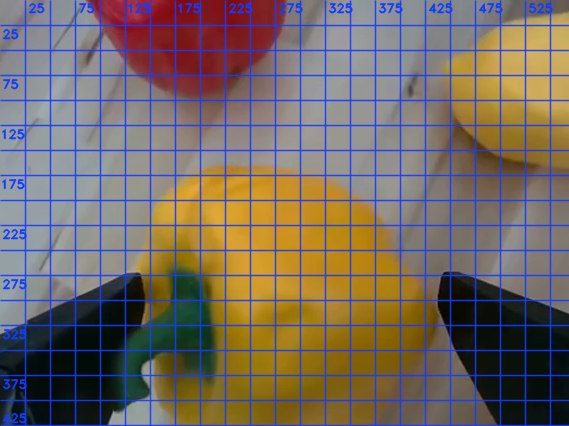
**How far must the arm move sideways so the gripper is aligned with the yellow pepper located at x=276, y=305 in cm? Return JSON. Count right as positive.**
{"right_cm": -0.6}

